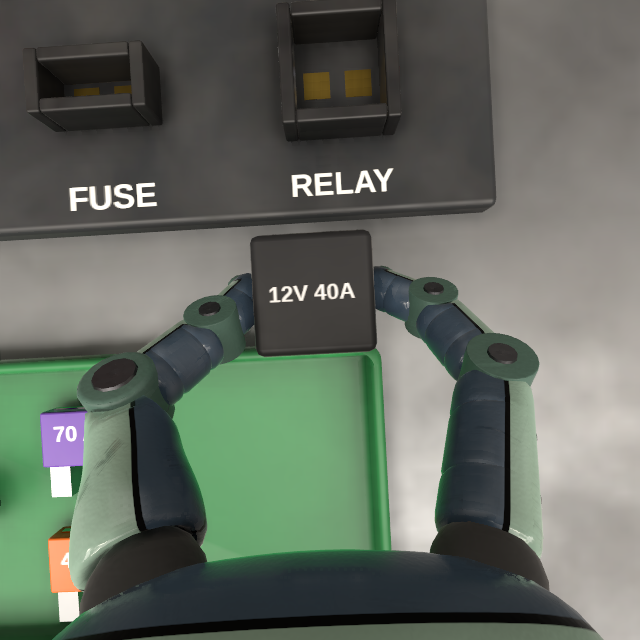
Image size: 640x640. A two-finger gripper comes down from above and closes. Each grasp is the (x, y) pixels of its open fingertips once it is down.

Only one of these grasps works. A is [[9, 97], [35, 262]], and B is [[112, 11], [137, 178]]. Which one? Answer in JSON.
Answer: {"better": "B", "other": "misses"}

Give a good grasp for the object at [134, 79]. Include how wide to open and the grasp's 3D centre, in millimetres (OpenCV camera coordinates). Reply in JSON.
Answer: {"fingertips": [[99, 34], [105, 155]], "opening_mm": 46, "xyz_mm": [-83, -86, 134]}

